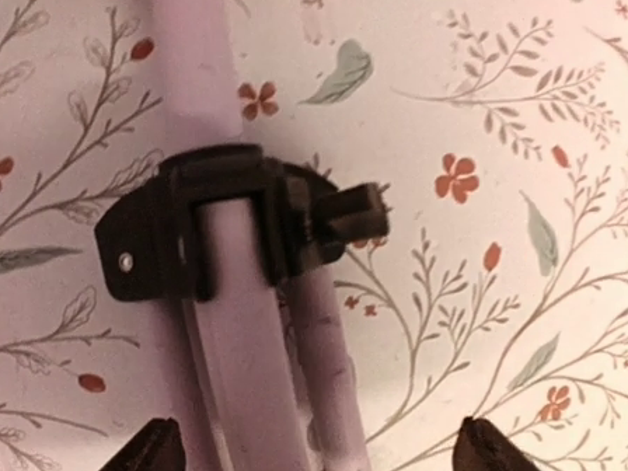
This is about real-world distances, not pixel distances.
Q: Give me the direct distance from the spot at (x=332, y=330) to the spot at (x=138, y=281). No need to be exact. Answer in a sentence.
A: It comes to 58 mm.
Q: For this photo, is the spot at (x=138, y=281) or the spot at (x=431, y=219) closer to the camera? Answer in a sentence.
A: The spot at (x=138, y=281) is nearer.
Q: Let me know the depth of the spot at (x=332, y=330). No need to be exact. Answer in a sentence.
A: That's 137 mm.
